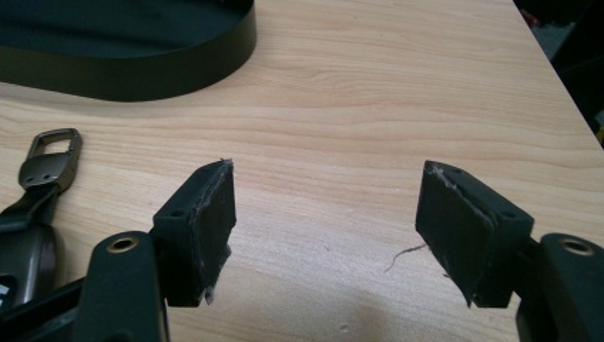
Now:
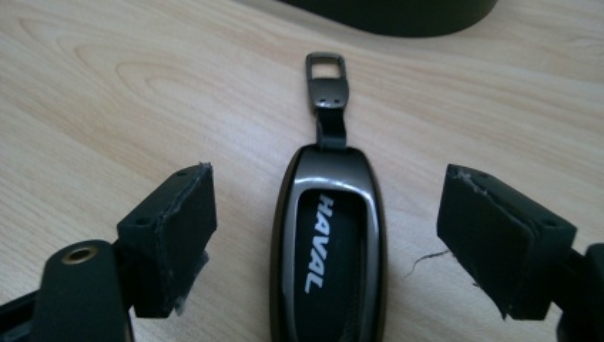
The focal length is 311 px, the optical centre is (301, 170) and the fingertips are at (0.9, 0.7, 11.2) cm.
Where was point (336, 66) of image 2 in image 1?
[70, 140]
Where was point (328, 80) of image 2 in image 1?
[47, 157]
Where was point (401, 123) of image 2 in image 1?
[132, 182]
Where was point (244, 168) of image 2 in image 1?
out of view
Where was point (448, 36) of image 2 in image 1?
[199, 91]
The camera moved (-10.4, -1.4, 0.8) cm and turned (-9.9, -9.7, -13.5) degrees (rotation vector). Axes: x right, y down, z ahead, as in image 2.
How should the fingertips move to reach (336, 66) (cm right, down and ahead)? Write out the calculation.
In image 1: (70, 140)
Lens distortion: small
With the camera's turn undone = (70, 140) rotated by (9.9, 9.7, 13.5) degrees = (153, 46)
Shift in x = 153 - 336 = -183 px
Pixels from centre = 153 - 301 = -148 px
Depth = (focal length * move right - pixels from centre * move ahead) / shift = (311 * (-10.4) - (-148) * 0.8) / (-183) = (-3234.4 - (-118.4)) / (-183) = -3116 / (-183) = 17.0 cm
Right of the camera = (x - centre x) * depth / focal length = (336 - 301) * 17.0 / 311 = 1.9 cm
Down from the camera = (y - centre y) * depth / focal length = (66 - 170) * 17.0 / 311 = -5.7 cm
Offset = (right, down, depth) - fingertips = (1.9, -5.7, 17.0) - (0.9, 0.7, 11.2) = (1.0, -6.4, 5.8) cm
If I closed now, would that point be between the fingertips? no
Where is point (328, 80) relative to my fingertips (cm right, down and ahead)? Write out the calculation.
In image 1: (47, 157)
Lens distortion: small
With the camera's turn undone = (47, 157) rotated by (9.9, 9.7, 13.5) degrees = (132, 58)
Shift in x = 132 - 328 = -196 px
Pixels from centre = 132 - 301 = -169 px
Depth = (focal length * move right - pixels from centre * move ahead) / shift = (311 * (-10.4) - (-169) * 0.8) / (-196) = (-3234.4 - (-135.2)) / (-196) = -3099.2 / (-196) = 15.8 cm
Right of the camera = (x - centre x) * depth / focal length = (328 - 301) * 15.8 / 311 = 1.4 cm
Down from the camera = (y - centre y) * depth / focal length = (80 - 170) * 15.8 / 311 = -4.6 cm
Offset = (right, down, depth) - fingertips = (1.4, -4.6, 15.8) - (0.9, 0.7, 11.2) = (0.5, -5.3, 4.6) cm
If I closed now, would that point be between the fingertips? no
